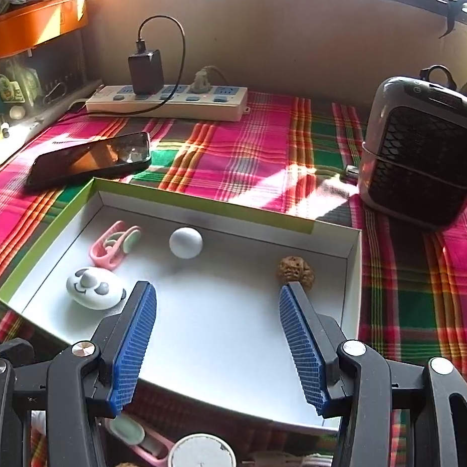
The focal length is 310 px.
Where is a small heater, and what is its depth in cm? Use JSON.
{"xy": [427, 143], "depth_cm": 20.5}
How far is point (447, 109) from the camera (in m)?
0.183
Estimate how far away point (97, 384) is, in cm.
6.7
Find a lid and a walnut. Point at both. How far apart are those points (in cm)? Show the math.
Lid: at (202, 464), depth ~ 11.5 cm
Walnut: at (293, 269), depth ~ 20.7 cm
Gap in the image plane ~ 10.4 cm
Depth gap = 20.7 - 11.5 = 9.2 cm
Total distance = sqrt(gap in the image plane**2 + depth gap**2) = sqrt(10.4**2 + 9.2**2) = 13.9 cm
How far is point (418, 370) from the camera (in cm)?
6.5
